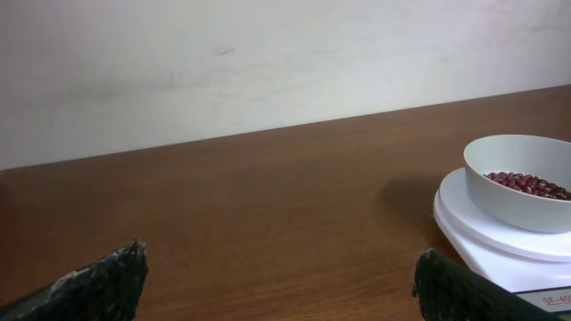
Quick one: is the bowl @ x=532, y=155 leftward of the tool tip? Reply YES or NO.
NO
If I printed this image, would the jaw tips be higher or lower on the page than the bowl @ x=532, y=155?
lower
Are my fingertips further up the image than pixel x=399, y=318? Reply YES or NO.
YES
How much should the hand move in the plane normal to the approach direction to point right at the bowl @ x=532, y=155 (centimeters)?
right: 27 centimeters, then down: 6 centimeters
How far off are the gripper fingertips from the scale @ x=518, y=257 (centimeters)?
27 centimeters
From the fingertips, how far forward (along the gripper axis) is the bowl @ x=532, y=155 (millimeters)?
215 millimeters
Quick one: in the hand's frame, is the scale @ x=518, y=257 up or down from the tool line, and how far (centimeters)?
down: 12 centimeters
